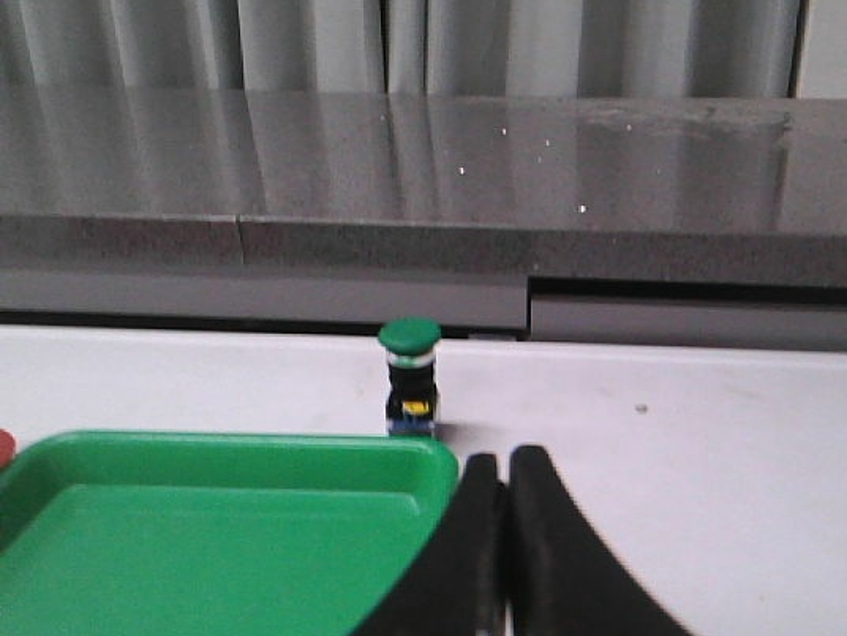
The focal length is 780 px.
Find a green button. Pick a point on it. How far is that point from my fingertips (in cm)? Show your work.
Where the fingertips would meet: pixel (520, 510), depth ≈ 11.7 cm
Green button: pixel (408, 337), depth ≈ 46.0 cm
Ahead = object depth - fingertip depth = 46.0 - 11.7 = 34.3 cm
Right of the fingertips ≈ -5.7 cm
Down from the fingertips ≈ -0.8 cm
Distance = √(ahead² + right² + down²) = √(34.3² + (-5.7)² + (-0.8)²) = 34.8 cm
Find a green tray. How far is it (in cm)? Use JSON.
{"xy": [174, 560], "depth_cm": 39.9}
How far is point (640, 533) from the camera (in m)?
0.42
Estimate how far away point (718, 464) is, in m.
0.47
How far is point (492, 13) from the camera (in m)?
1.16
